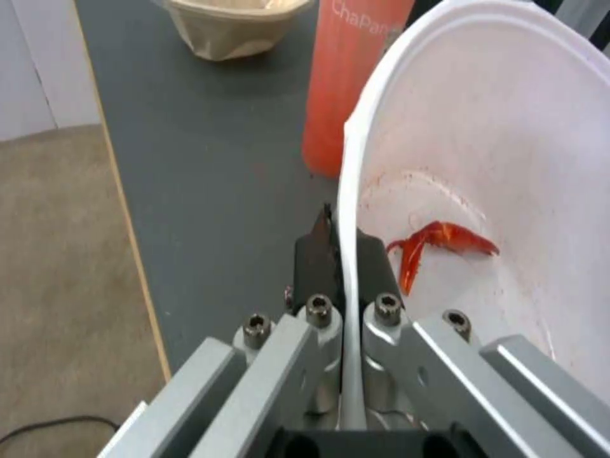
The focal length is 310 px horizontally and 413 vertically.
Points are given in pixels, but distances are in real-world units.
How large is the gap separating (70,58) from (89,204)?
449mm

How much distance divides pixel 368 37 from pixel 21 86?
1486mm

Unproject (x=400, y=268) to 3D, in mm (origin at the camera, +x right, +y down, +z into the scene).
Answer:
(60, 19, 192)

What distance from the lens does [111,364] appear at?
0.912 metres

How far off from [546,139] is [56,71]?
5.129 feet

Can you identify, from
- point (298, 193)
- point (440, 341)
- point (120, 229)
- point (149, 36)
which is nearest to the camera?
point (440, 341)

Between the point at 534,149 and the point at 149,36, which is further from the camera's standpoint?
the point at 149,36

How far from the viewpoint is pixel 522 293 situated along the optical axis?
214 millimetres

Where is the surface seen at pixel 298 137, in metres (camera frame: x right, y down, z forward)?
(-0.007, -0.082, 0.369)

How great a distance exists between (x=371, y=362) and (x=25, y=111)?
1.626 meters

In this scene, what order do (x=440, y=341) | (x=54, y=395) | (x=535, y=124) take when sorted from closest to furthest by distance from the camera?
(x=440, y=341) < (x=535, y=124) < (x=54, y=395)

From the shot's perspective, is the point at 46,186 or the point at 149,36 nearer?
the point at 149,36

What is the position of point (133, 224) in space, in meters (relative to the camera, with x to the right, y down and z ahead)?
(-0.151, -0.002, 0.270)

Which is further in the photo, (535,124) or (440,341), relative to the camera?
(535,124)

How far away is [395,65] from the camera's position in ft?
0.431

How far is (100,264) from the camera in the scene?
1.047 meters

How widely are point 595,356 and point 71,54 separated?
1.584 m

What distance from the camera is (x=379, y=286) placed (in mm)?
101

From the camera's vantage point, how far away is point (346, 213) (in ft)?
0.374

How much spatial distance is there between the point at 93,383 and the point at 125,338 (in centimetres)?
11.7

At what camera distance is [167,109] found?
35.1cm

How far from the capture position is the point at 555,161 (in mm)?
188

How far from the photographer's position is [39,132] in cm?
125.9
